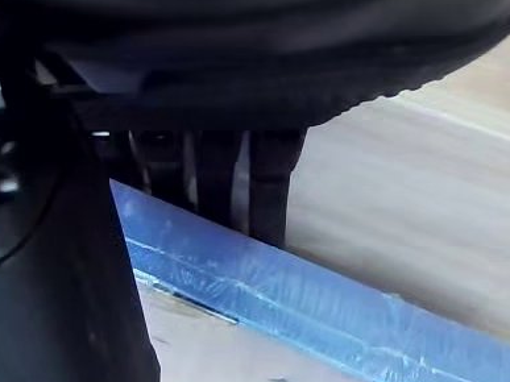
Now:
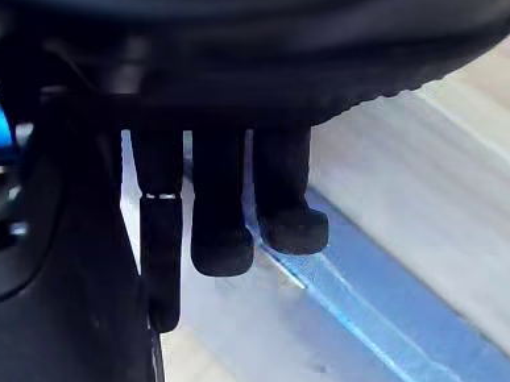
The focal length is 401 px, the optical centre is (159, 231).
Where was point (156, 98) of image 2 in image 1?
on the gripper
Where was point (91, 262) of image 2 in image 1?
on the gripper
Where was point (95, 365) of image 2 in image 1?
on the gripper
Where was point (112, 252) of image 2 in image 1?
on the gripper
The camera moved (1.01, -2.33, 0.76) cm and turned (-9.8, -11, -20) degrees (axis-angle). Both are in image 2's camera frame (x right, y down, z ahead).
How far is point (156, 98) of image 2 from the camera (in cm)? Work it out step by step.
Same point in image 1: it moves with the camera, so can't triangulate
Depth by eye ≈ 6.2 cm
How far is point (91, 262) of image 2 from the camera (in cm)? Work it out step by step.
Same point in image 1: it moves with the camera, so can't triangulate
Depth by eye ≈ 6.3 cm
